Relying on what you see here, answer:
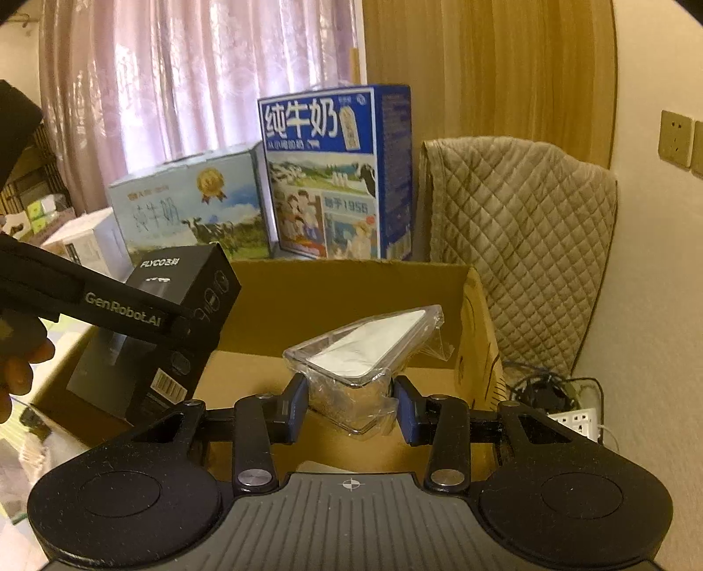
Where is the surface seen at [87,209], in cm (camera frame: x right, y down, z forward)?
(-154.0, -55.6, 140.6)

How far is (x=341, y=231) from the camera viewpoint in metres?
0.493

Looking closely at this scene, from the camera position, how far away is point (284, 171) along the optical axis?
489mm

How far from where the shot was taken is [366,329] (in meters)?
0.149

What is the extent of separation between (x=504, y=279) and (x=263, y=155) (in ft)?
1.596

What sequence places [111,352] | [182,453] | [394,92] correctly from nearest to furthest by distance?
[182,453] < [111,352] < [394,92]

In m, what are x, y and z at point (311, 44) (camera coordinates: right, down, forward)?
(-0.159, -1.045, 1.011)

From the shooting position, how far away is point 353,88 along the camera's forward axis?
349mm

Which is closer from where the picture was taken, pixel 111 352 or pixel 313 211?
pixel 111 352

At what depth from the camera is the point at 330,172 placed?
1.452 feet

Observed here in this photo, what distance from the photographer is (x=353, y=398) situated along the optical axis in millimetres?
119

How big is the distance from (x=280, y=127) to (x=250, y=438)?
491 mm

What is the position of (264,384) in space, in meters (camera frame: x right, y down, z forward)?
(-0.095, 0.087, 0.345)

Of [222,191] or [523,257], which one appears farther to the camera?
[523,257]

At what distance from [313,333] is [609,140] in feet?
2.245

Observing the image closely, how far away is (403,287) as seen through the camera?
0.289m

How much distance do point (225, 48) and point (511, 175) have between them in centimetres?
130.9

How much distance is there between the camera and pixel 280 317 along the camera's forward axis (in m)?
0.336

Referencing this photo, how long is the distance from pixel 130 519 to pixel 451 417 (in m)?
0.080

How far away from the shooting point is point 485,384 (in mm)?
182

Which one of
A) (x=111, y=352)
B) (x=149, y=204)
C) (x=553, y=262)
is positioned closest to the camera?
(x=111, y=352)

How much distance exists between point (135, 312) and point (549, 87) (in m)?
0.675
